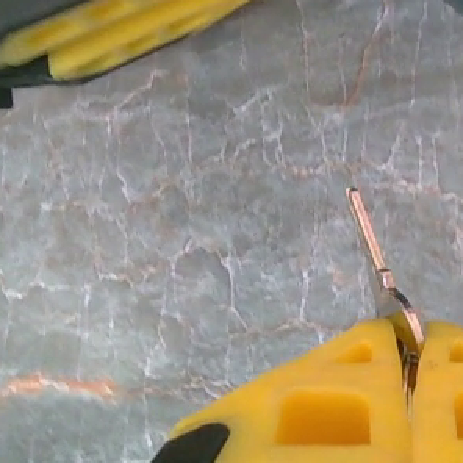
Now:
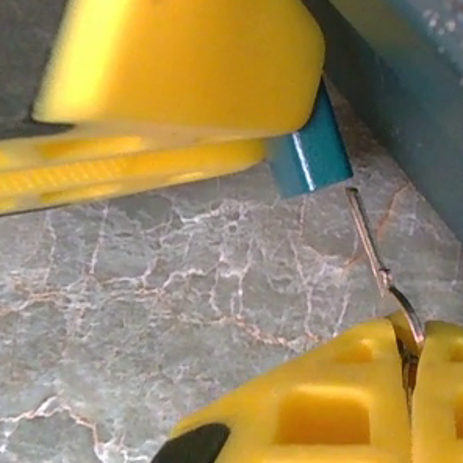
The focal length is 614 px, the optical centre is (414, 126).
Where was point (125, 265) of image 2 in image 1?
[208, 149]
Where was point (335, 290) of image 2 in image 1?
[338, 128]
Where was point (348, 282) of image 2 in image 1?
[345, 120]
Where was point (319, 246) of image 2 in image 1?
[322, 100]
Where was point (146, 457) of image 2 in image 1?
[249, 260]
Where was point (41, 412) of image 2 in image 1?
[186, 249]
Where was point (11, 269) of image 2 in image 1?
[145, 172]
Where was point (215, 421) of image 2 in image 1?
on the gripper
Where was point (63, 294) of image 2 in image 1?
[178, 178]
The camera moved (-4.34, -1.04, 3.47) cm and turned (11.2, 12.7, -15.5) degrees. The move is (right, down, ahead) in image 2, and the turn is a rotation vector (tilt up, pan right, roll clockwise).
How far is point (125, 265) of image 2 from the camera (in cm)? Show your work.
Same point in image 1: (208, 149)
Lens distortion: small
With the camera's turn undone = (208, 149) rotated by (-11.2, -12.7, 15.5) degrees = (21, 196)
Shift in x = 21 − 125 = -104 px
Pixels from centre = 21 − 414 = -393 px
Depth = (focal length × move right − pixels from centre × move ahead) ÷ shift = (614 × (-4.34) − (-393) × 3.47) ÷ (-104) = (-2664.76 − (-1363.71)) ÷ (-104) = -1301.05 ÷ (-104) = 12.5 cm
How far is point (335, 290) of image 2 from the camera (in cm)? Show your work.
Same point in image 1: (338, 128)
Lens distortion: small
With the camera's turn undone = (338, 128) rotated by (-11.2, -12.7, 15.5) degrees = (178, 211)
Shift in x = 178 − 335 = -157 px
Pixels from centre = 178 − 414 = -236 px
Depth = (focal length × move right − pixels from centre × move ahead) ÷ shift = (614 × (-4.34) − (-236) × 3.47) ÷ (-157) = (-2664.76 − (-818.92)) ÷ (-157) = -1845.84 ÷ (-157) = 11.8 cm
